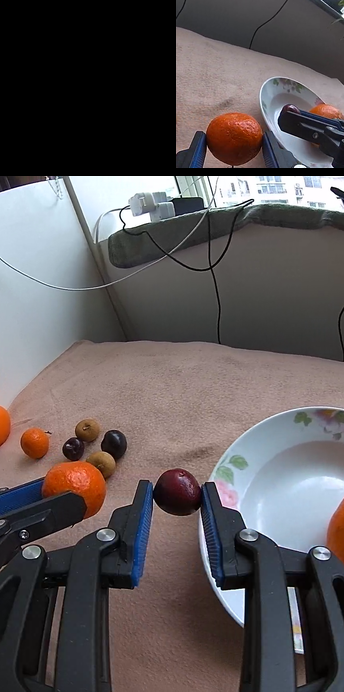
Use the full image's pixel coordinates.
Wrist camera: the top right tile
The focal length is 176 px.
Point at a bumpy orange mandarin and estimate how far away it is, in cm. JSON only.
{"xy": [234, 142], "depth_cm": 10.5}
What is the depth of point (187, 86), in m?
0.23
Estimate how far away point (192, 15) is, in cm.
43.1
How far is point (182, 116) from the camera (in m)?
0.20
